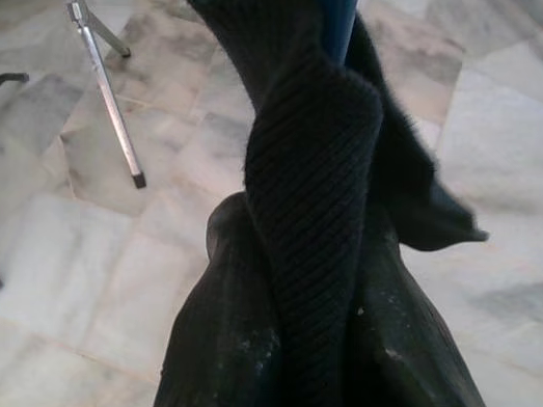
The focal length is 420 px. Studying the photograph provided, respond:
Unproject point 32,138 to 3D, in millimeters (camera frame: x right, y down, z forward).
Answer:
(-568, -154, 992)

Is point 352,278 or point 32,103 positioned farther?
point 32,103

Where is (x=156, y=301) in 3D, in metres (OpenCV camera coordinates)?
(-0.216, 0.184, 0.790)

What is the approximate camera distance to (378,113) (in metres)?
0.060

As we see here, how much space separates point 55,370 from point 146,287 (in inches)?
8.01

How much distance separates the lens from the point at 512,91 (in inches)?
39.84

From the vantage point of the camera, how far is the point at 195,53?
112.6 centimetres

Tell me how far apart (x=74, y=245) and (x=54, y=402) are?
0.947 feet

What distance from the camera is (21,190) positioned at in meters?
0.915

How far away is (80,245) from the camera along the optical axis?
847 mm

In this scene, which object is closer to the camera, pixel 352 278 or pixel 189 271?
pixel 352 278

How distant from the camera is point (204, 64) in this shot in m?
1.100

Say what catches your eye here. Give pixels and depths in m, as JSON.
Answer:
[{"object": "black garment", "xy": [315, 261], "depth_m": 0.059}]

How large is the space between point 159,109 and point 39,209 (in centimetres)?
35.2

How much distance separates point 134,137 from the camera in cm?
97.9

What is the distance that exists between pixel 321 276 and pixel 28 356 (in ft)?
2.809

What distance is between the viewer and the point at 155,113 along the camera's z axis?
3.334ft

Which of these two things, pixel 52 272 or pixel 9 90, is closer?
pixel 52 272
